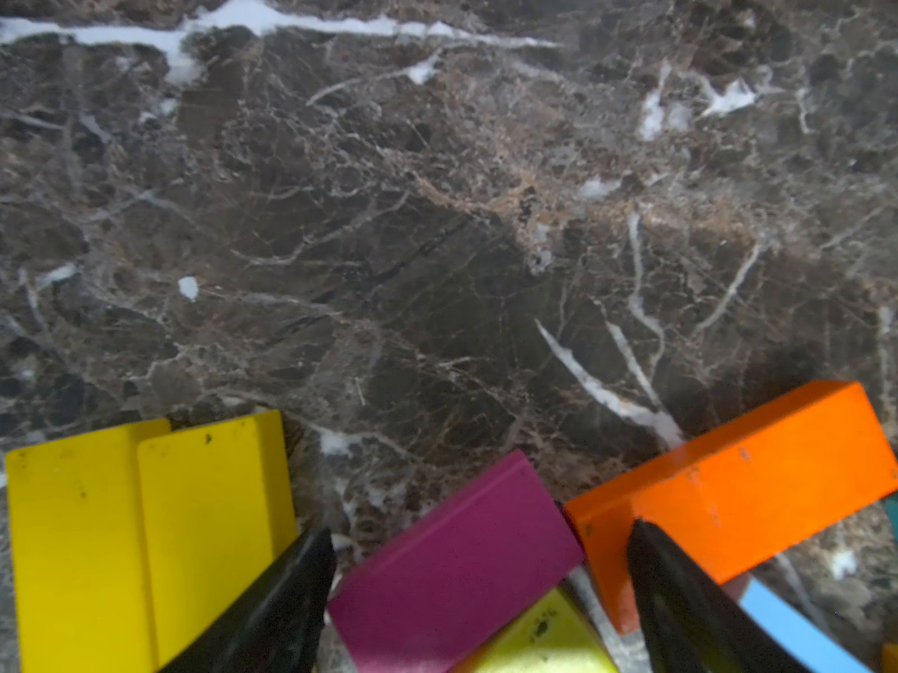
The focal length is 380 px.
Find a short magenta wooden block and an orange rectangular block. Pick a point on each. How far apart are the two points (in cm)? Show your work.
Short magenta wooden block: pixel (452, 566), depth ≈ 9.5 cm
Orange rectangular block: pixel (743, 483), depth ≈ 10.0 cm
Offset across the image ≈ 7.9 cm
Depth offset = 10.0 - 9.5 = 0.5 cm
Total distance = √(offset across the image² + depth offset²) = √(7.9² + 0.5²) = 7.9 cm
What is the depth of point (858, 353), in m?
0.121
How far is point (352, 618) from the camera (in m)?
0.092
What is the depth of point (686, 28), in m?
0.130
